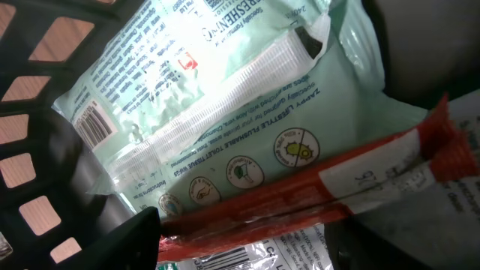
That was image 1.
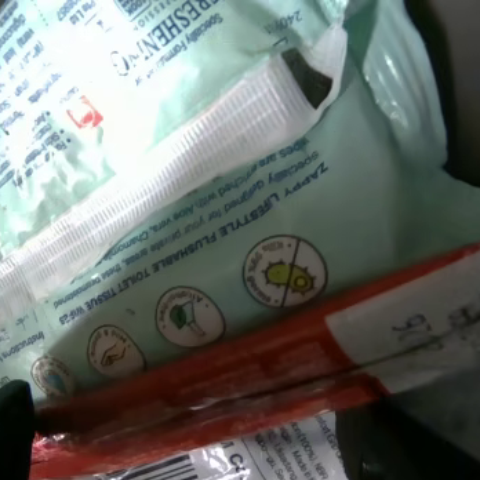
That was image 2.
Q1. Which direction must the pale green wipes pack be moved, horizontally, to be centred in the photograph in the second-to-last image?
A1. Left.

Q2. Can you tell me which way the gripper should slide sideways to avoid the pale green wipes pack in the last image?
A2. Left.

